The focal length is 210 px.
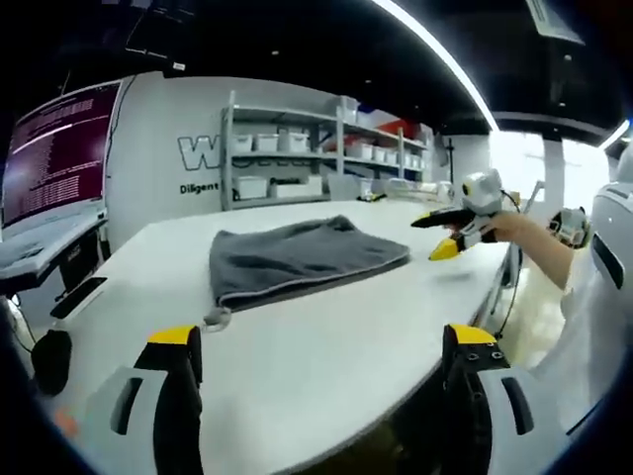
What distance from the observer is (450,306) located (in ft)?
0.710

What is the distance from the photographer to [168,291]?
9.72 inches

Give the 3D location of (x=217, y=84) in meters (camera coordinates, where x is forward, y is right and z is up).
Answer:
(2.142, -1.496, 2.194)

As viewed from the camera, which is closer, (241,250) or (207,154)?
(241,250)

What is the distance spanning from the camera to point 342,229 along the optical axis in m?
0.550

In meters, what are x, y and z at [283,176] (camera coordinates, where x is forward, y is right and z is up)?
(3.104, -0.582, 0.934)

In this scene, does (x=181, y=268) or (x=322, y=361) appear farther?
(x=181, y=268)

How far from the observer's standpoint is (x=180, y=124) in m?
2.004

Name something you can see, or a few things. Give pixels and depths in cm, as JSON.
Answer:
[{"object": "white table", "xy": [326, 341], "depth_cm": 18.0}]

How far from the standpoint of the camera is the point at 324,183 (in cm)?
311.0

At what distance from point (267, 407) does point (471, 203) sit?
39.6 centimetres

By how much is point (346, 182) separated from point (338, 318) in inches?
103.28

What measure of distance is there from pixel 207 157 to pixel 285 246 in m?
2.669

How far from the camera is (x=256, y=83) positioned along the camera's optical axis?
249.0cm

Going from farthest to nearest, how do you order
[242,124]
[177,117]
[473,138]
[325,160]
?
[473,138]
[325,160]
[242,124]
[177,117]

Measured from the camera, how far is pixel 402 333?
183mm

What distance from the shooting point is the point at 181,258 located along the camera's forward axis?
382mm

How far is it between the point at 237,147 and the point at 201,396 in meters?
2.546
